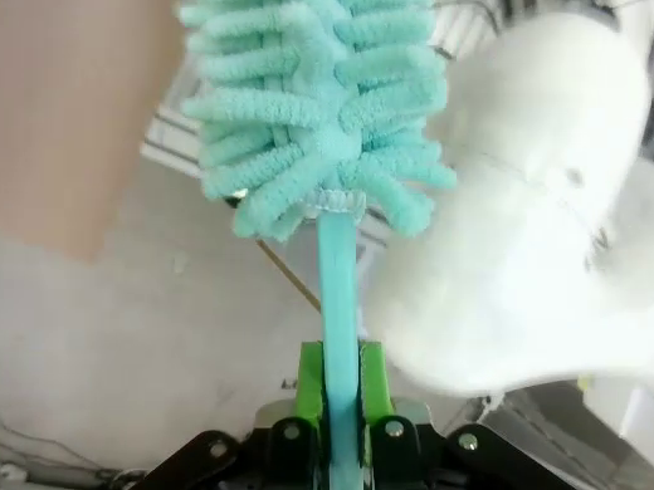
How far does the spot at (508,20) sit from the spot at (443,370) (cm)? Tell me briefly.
61.8 cm

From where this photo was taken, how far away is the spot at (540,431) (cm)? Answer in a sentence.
I'd estimate 221.5 cm.

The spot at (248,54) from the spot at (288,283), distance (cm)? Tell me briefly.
About 148.4 cm.

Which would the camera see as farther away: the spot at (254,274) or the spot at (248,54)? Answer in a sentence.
I'd go with the spot at (254,274).

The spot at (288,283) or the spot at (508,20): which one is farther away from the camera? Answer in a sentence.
It's the spot at (288,283).

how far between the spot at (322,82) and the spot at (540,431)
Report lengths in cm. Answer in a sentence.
The distance is about 265.4 cm.

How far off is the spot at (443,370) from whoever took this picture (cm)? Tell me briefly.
Around 24.7 cm.

